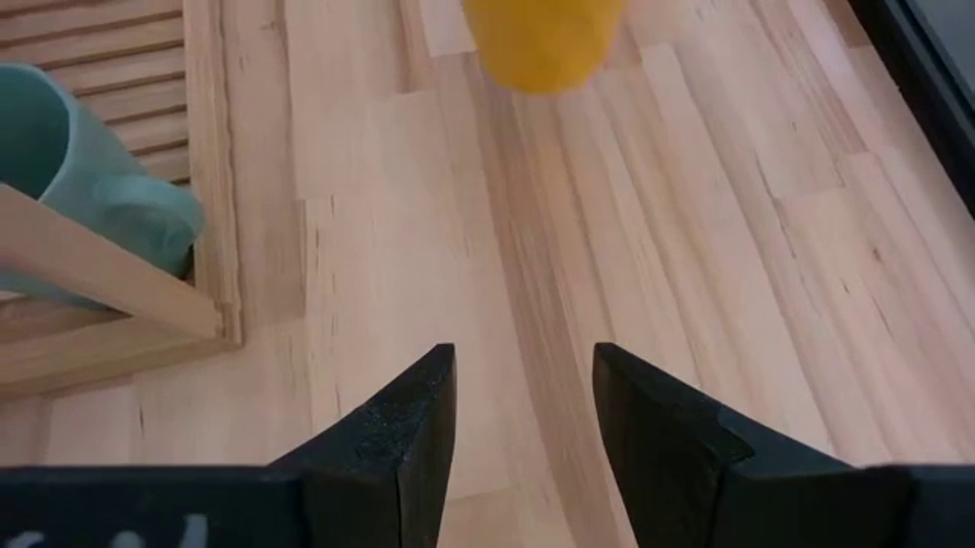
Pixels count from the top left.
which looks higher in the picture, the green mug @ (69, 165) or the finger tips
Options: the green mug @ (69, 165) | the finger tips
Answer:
the green mug @ (69, 165)
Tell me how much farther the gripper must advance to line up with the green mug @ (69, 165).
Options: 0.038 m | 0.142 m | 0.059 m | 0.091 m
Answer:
0.091 m
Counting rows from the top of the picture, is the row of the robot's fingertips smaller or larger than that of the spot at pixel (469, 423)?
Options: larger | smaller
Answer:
smaller
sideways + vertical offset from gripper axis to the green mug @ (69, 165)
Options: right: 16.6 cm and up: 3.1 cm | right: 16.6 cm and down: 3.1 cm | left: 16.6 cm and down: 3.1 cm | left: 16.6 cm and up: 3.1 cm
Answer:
left: 16.6 cm and up: 3.1 cm
